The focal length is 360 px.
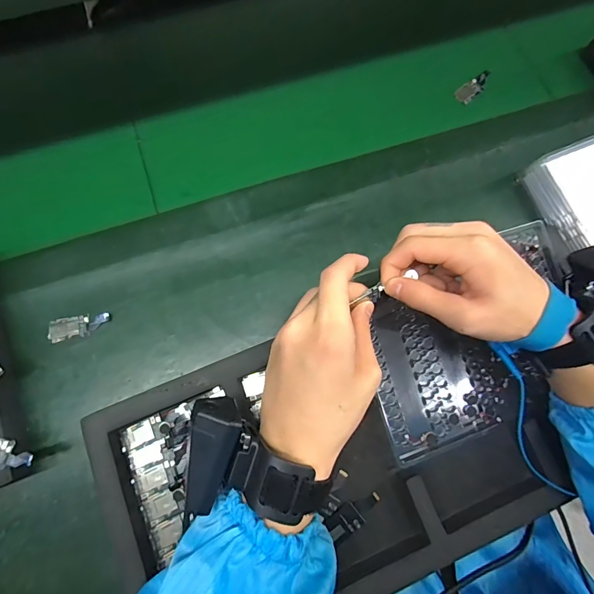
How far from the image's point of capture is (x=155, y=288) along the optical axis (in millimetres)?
368

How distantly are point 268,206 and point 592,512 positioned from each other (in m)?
0.388

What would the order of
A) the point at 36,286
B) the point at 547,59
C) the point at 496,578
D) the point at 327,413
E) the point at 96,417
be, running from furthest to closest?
1. the point at 547,59
2. the point at 496,578
3. the point at 36,286
4. the point at 96,417
5. the point at 327,413

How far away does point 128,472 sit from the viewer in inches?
12.46

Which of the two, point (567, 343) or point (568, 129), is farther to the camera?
point (568, 129)

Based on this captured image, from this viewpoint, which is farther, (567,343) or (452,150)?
(452,150)

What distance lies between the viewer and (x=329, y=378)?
228mm

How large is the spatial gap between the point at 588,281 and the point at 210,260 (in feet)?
1.077

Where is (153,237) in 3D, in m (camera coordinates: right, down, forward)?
(-0.153, -0.063, 0.374)

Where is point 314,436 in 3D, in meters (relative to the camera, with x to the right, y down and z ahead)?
(0.011, 0.087, 0.232)

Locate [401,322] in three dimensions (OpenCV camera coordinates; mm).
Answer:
(95, 23, 333)

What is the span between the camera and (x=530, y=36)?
0.461m

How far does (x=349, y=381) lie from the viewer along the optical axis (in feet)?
0.760

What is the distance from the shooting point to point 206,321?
0.364m

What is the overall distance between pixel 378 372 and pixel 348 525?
0.157 metres

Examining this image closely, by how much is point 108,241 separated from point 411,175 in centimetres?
34.1

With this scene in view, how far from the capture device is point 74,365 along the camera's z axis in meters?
0.348

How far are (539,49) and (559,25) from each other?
0.038 m

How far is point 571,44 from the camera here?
46.3 cm

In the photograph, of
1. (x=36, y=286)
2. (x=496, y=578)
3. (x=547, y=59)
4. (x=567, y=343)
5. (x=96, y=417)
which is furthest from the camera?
(x=547, y=59)

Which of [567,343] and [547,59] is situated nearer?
[567,343]

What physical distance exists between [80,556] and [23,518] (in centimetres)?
6.3

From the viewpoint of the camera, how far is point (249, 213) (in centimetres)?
38.8
